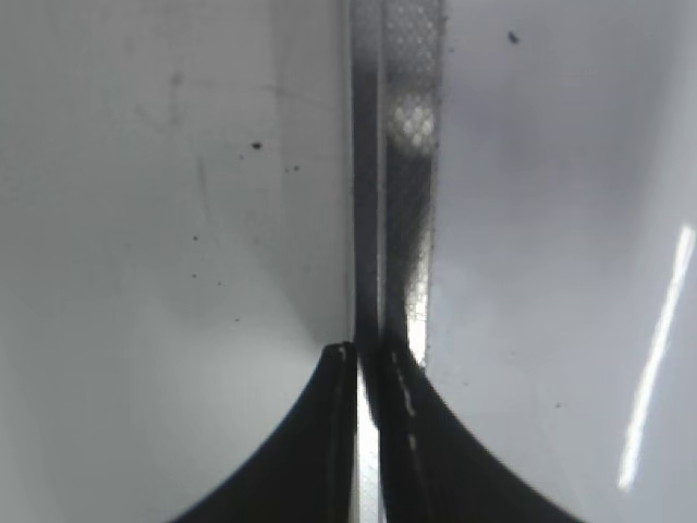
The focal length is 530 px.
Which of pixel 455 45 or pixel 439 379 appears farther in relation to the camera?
pixel 439 379

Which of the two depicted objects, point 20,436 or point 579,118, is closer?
point 579,118

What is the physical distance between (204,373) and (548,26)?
0.100 meters

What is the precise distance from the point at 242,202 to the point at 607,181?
71 mm

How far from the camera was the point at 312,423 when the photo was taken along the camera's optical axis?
8.5cm

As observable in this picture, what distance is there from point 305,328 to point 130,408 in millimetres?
48

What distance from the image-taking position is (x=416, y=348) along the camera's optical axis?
11.9 centimetres

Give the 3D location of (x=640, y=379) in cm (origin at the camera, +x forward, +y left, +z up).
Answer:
(12.6, -6.8, -3.2)

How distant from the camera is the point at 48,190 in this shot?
10.5cm

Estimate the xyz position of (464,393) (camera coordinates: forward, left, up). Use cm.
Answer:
(12.5, -2.7, -3.5)

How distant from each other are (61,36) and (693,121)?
0.378 ft

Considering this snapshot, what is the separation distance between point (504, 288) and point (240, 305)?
5.7 centimetres

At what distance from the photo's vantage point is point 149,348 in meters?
0.121

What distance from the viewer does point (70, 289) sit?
11.4cm

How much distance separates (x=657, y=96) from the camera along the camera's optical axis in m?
0.098

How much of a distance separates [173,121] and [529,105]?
0.213 feet

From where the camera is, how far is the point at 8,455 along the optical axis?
0.129m

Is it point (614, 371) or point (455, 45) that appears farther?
point (614, 371)

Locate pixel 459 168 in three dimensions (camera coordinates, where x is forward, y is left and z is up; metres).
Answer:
(0.102, -0.021, 0.014)

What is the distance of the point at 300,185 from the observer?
103 mm

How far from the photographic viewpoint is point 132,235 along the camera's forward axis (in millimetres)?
109
